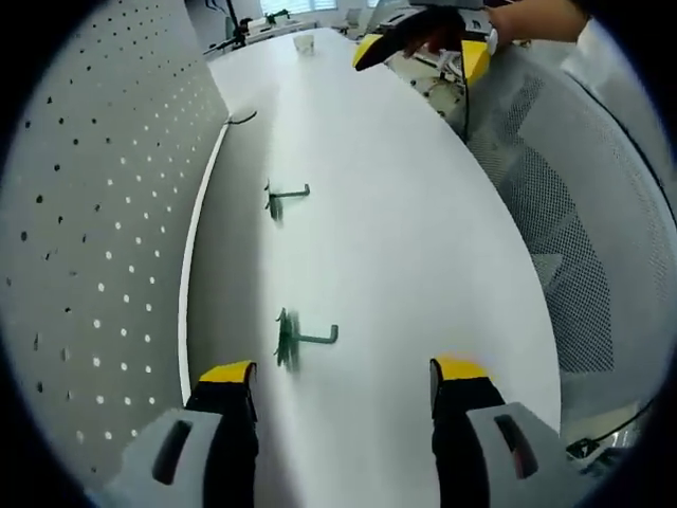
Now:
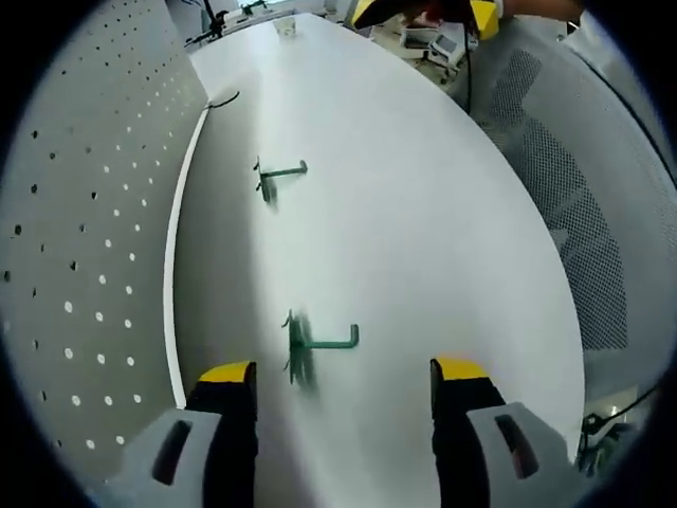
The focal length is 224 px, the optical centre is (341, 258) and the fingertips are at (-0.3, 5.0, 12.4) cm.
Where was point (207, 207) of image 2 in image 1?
[222, 222]
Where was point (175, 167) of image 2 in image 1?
[195, 181]
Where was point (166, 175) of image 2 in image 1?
[186, 189]
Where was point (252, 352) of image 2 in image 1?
[253, 354]
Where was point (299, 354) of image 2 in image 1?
[287, 343]
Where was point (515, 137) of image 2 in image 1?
[512, 159]
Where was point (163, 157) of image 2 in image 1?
[185, 171]
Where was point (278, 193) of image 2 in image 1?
[284, 211]
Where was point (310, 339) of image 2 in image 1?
[298, 333]
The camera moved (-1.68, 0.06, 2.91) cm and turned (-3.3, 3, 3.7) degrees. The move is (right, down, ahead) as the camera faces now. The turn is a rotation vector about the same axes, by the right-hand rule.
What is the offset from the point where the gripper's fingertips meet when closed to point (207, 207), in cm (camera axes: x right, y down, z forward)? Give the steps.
Same point in image 1: (222, 222)
Lens distortion: too large to triangulate
Depth ≈ 18.0 cm
Right of the camera ≈ -12.5 cm
Down from the camera ≈ -4.7 cm
From the fingertips = (right, down, depth) - fingertips = (-12.5, -4.7, 18.0) - (-0.3, 5.0, 12.4) = (-12.2, -9.7, 5.6) cm
Would closing now pinch that exact spot? no
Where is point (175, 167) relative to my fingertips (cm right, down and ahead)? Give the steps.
Same point in image 1: (195, 181)
Lens distortion: too large to triangulate
Depth ≈ 18.2 cm
Right of the camera ≈ -18.4 cm
Down from the camera ≈ -10.0 cm
From the fingertips = (right, down, depth) - fingertips = (-18.4, -10.0, 18.2) - (-0.3, 5.0, 12.4) = (-18.1, -15.0, 5.8) cm
Would closing now pinch that exact spot? no
